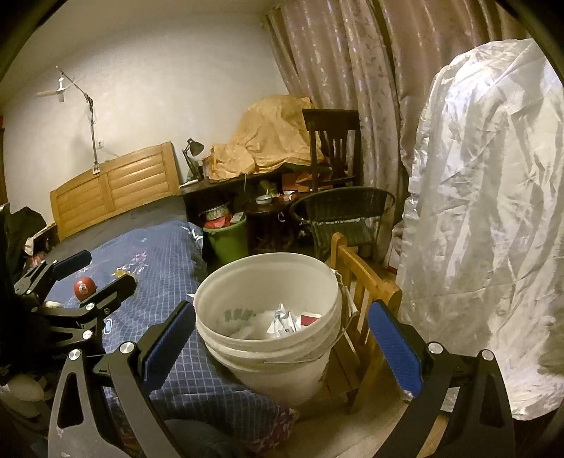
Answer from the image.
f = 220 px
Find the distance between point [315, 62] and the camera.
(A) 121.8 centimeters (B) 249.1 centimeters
A
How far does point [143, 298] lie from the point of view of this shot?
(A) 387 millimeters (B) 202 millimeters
A
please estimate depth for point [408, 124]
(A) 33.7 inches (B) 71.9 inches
A
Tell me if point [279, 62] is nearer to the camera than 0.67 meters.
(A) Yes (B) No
B
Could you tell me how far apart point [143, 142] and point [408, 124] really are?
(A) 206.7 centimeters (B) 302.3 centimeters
A
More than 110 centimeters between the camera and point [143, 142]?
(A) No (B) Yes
B
